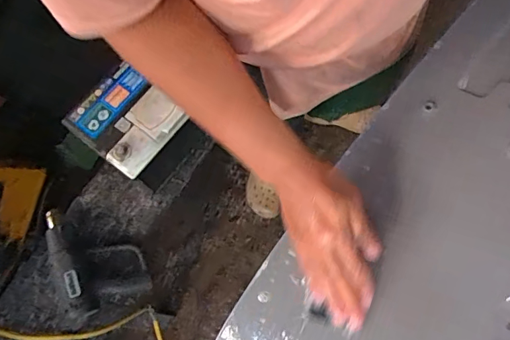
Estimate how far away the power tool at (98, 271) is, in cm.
92.7
